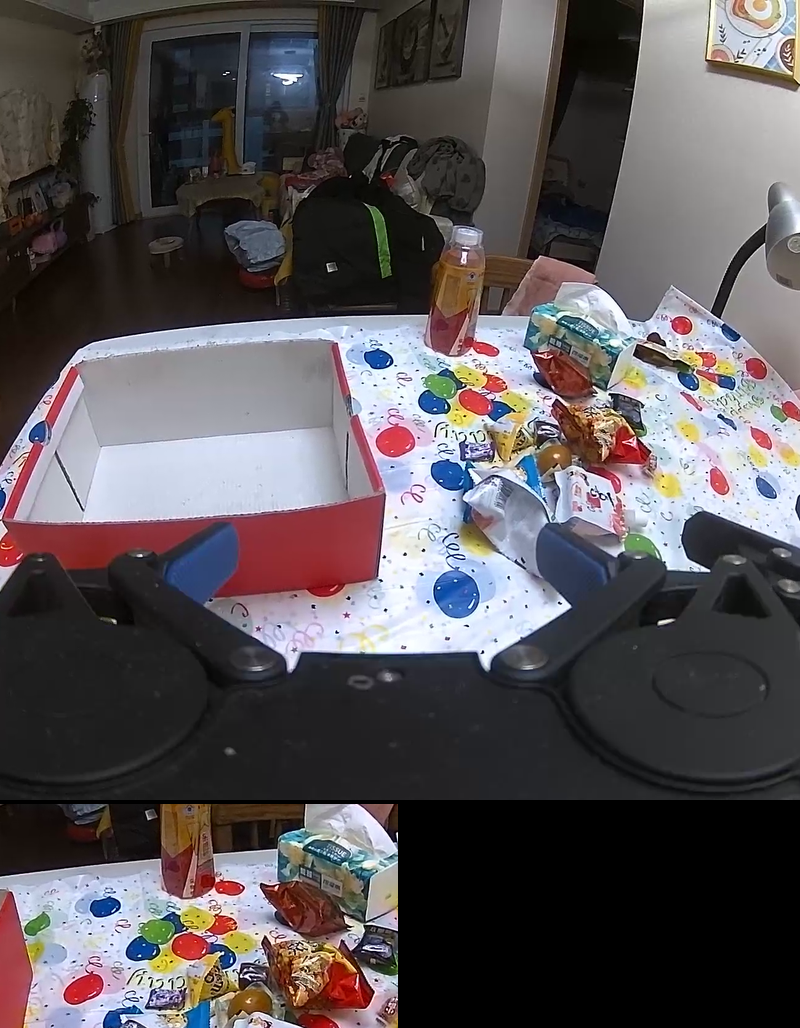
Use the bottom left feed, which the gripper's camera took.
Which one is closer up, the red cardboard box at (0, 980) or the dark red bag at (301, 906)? the red cardboard box
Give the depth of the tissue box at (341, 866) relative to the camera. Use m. 0.581 m
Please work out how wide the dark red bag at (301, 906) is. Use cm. 5.8 cm
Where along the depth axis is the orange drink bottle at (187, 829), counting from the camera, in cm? 62.9 cm
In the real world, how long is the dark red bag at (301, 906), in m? 0.110 m
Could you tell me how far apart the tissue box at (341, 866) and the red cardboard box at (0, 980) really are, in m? 0.411 m
